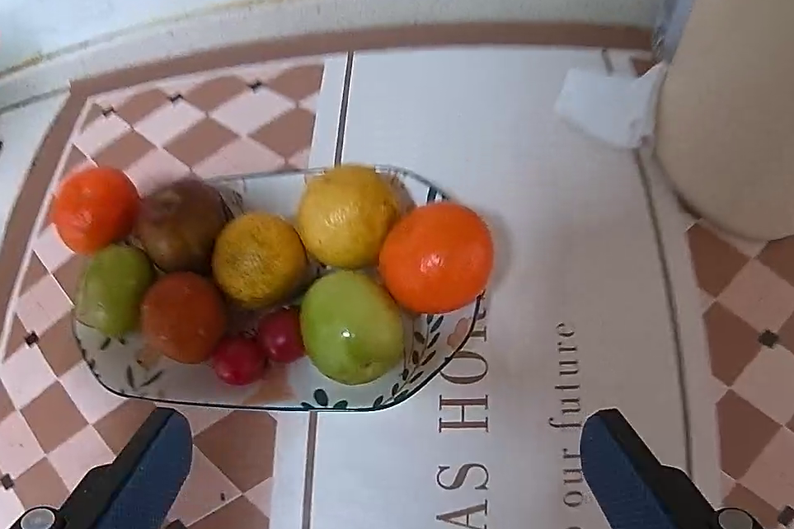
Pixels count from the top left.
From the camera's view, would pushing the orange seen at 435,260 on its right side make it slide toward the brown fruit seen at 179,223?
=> Yes
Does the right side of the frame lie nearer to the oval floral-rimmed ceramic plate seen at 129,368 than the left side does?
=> No
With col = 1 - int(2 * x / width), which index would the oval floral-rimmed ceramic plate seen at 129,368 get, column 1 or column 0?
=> Column 1
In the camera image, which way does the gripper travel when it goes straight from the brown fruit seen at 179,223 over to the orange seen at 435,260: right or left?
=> Right
